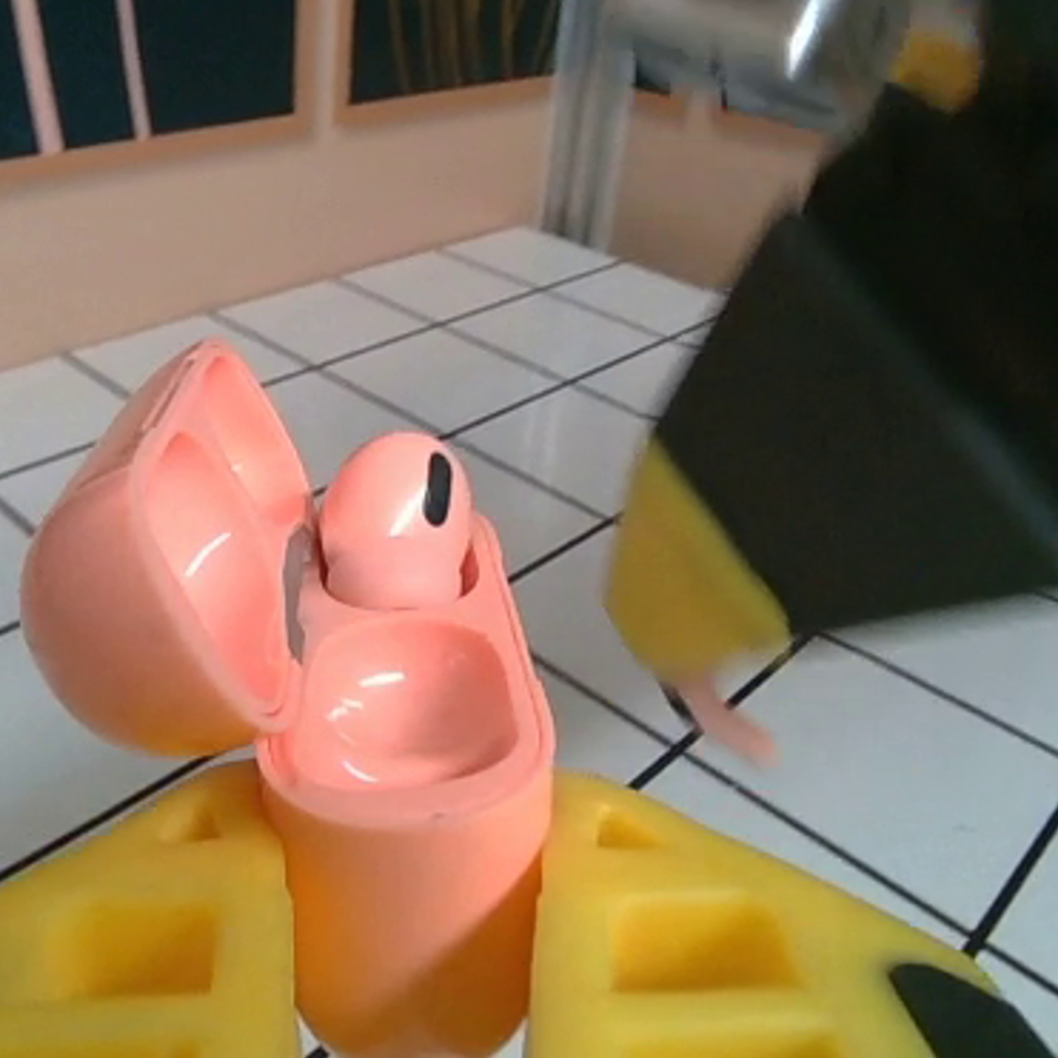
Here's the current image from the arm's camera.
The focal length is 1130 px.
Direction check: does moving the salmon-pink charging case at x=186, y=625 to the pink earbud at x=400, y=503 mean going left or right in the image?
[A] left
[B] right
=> [B] right
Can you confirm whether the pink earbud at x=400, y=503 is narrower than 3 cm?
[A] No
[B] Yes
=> [B] Yes
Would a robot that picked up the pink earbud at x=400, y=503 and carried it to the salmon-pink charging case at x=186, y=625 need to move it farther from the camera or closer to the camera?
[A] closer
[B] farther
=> [A] closer
